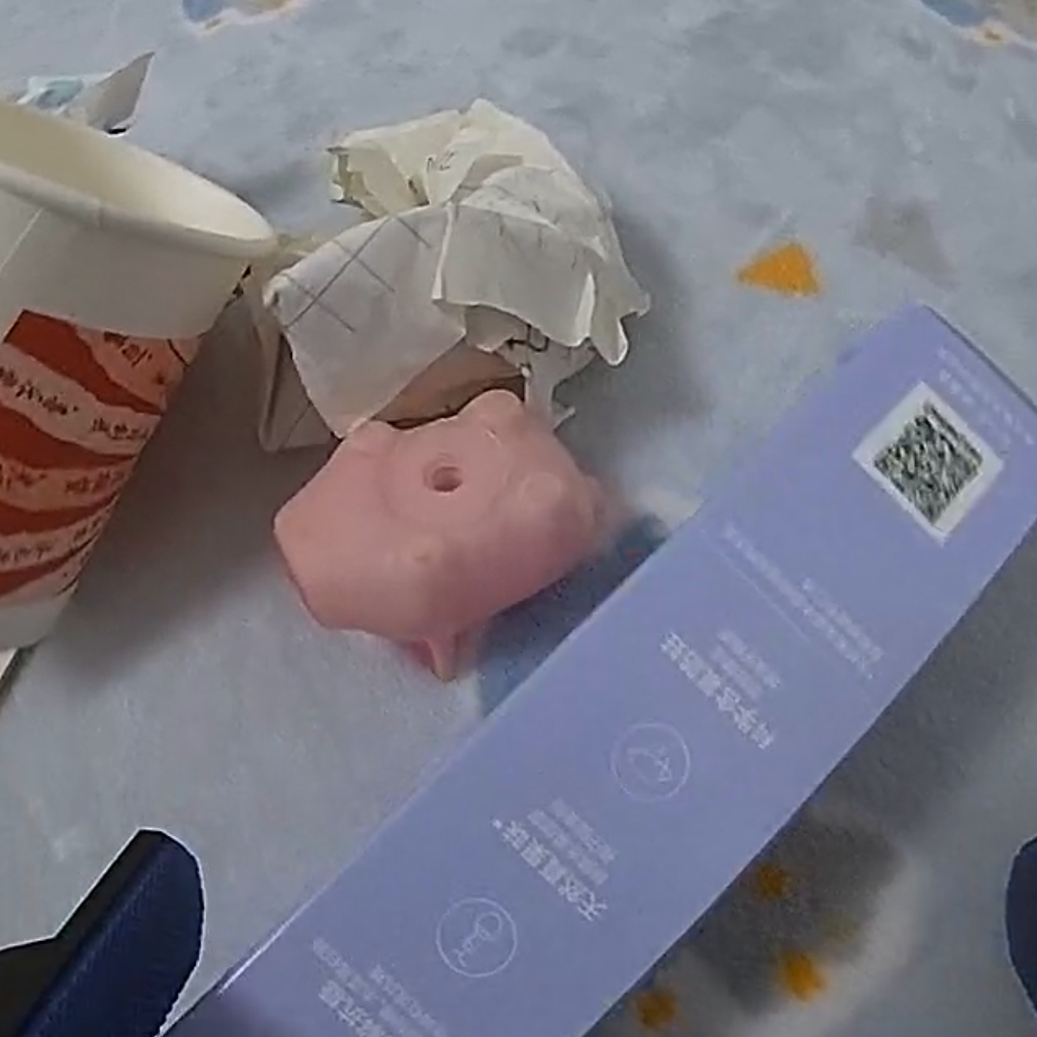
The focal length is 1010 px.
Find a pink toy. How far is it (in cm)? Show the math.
Location: (433, 528)
Edge pixels: (322, 625), (546, 424)
Size in the image = √((546 − 322)² + (625 − 424)²) = 301 px
Physical size ≈ 4.5 cm
Depth = focal length × physical size / size in the image = 1010 × 4.5 / 301 = 15.1 cm
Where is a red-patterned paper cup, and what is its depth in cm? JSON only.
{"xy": [33, 284], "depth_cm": 11.4}
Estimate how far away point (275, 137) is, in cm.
22.9
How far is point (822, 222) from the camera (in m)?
0.20
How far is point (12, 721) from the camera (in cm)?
16.4
